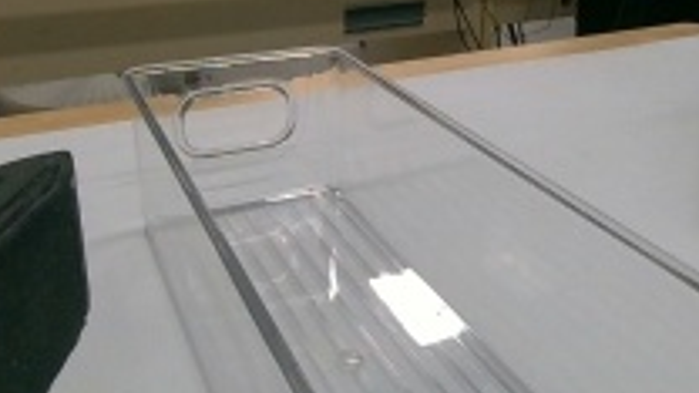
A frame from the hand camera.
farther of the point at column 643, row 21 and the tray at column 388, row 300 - The point at column 643, row 21.
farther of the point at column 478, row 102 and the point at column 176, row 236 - The point at column 478, row 102.
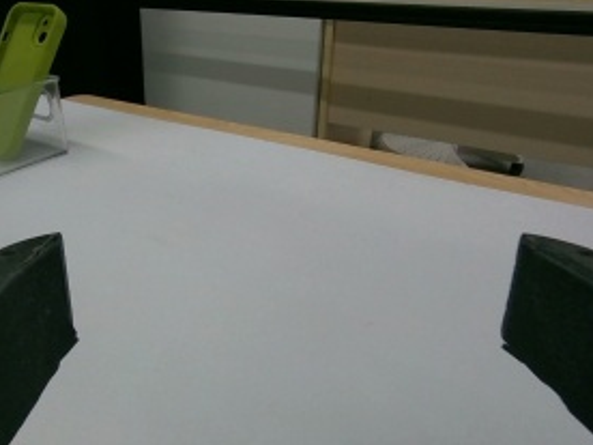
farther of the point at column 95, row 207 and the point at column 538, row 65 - The point at column 538, row 65.
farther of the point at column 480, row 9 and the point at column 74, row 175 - The point at column 480, row 9.
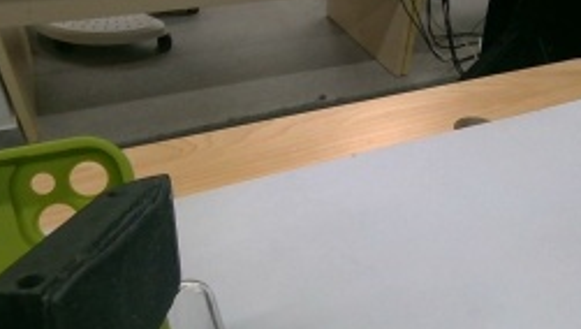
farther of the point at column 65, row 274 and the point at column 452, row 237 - The point at column 452, row 237.
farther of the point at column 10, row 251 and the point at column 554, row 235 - The point at column 554, row 235.
